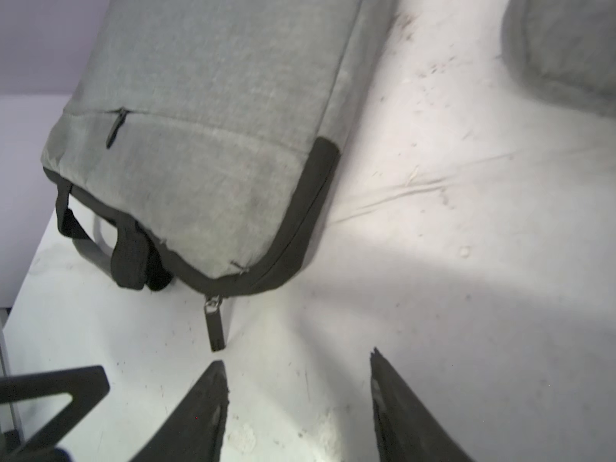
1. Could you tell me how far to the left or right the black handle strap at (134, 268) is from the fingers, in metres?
Left by 0.115 m.
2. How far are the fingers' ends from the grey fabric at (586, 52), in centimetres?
Approximately 12.7 cm.
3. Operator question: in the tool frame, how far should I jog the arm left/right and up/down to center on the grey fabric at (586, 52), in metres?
Right by 0.079 m, then up by 0.096 m.
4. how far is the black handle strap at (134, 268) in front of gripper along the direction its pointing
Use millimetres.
Approximately 88 mm.
